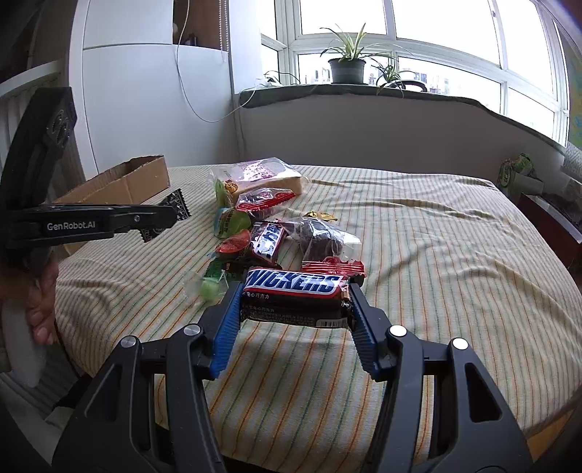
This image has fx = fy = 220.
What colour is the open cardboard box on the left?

Brown

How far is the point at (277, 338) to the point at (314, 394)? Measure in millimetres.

About 43 millimetres, straight-line.

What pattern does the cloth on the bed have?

Stripes

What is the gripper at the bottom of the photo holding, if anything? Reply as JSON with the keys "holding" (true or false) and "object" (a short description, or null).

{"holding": true, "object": "a shiny wrapped snack packet"}

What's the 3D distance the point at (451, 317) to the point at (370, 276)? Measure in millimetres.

73 millimetres or so.

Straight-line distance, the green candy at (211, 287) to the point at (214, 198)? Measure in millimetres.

Somewhere around 201 millimetres.

